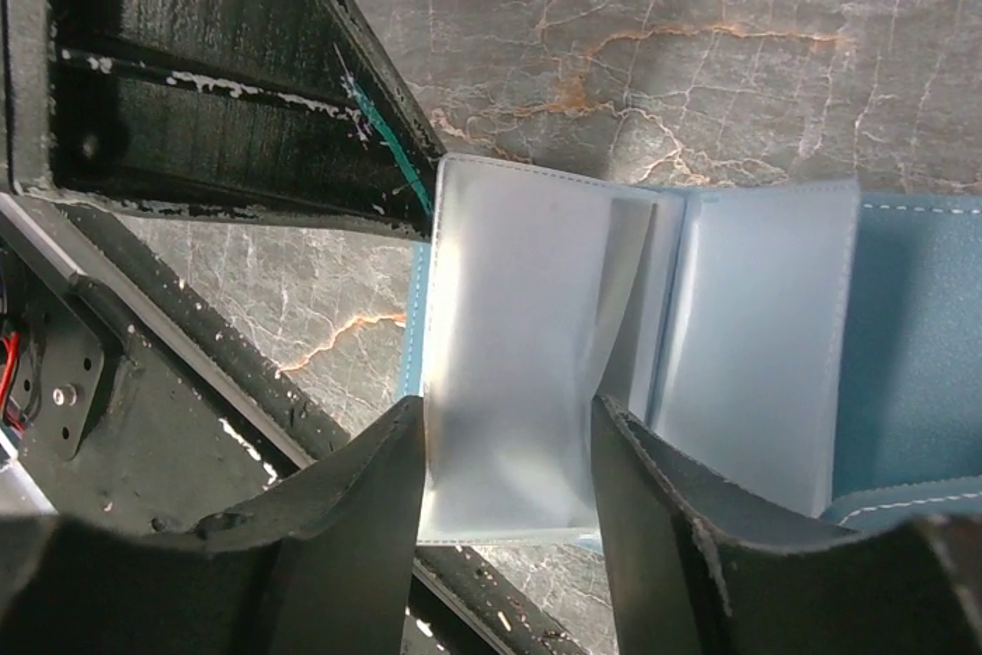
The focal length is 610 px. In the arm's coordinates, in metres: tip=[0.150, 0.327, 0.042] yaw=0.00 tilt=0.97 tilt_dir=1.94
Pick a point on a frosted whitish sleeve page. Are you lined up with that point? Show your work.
Frosted whitish sleeve page: at (518, 309)
Going straight down, the gripper lands at: (508, 408)
Offset right in the image ≈ 0.005 m
Offset up in the image ≈ 0.025 m
Image right, in the arm's axes = (cos(yaw), sin(yaw)) = (cos(0.00), sin(0.00)) = (1.000, 0.000)
Image up, in the arm's axes = (-sin(yaw), cos(yaw)) = (0.000, 1.000)
Move = offset right · image right + offset up · image up = 0.005 · (1.000, 0.000) + 0.025 · (0.000, 1.000) = (0.005, 0.025) m
Target = tip + move = (0.150, 0.327) + (0.005, 0.025) = (0.155, 0.352) m
Distance to move = √(0.005² + 0.025²) = 0.025 m
Lined up (within 0.02 m)? 0.025 ≥ 0.02, so no
